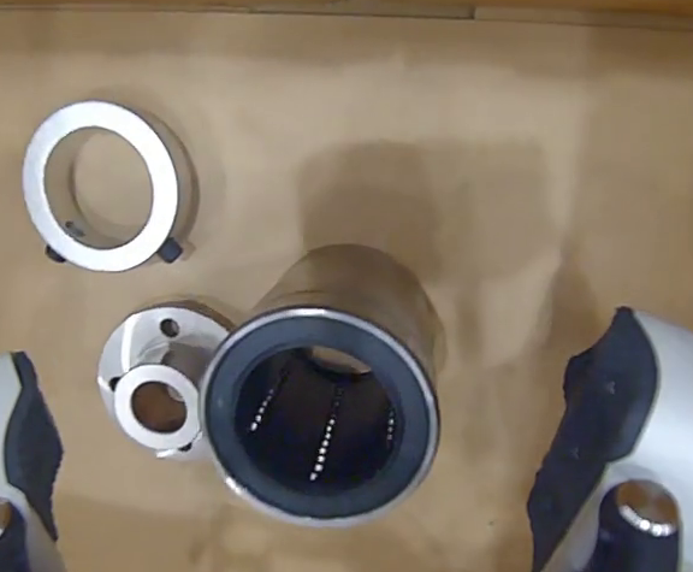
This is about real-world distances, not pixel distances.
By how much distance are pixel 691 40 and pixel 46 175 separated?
18.2cm

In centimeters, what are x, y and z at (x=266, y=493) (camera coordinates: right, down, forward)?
(-1.9, 4.7, 12.7)

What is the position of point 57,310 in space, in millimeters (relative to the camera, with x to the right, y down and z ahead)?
(-101, 8, 192)

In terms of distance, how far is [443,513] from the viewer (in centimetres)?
19.4

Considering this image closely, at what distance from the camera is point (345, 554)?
20.3 cm

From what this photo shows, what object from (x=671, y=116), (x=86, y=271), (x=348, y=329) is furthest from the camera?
(x=86, y=271)

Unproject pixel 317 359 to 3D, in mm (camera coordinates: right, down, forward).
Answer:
(-11, 23, 180)

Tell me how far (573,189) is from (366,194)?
58mm

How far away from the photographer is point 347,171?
6.67 inches

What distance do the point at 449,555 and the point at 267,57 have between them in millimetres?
174

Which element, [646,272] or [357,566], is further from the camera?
[357,566]

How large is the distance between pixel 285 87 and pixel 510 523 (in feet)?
0.518

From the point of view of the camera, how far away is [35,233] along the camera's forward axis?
18.6 centimetres

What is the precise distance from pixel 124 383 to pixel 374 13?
12.9cm

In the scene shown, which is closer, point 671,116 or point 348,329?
point 348,329

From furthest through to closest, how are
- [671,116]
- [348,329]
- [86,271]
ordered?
[86,271] > [671,116] > [348,329]

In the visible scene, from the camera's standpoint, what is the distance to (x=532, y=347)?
0.176 m

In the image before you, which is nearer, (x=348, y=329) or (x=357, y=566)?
(x=348, y=329)

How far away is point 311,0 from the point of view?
15.6 cm

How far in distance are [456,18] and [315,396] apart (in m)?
0.110

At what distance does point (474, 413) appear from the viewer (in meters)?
0.183

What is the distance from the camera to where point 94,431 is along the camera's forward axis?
20.2cm

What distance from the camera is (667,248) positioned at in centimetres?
16.5
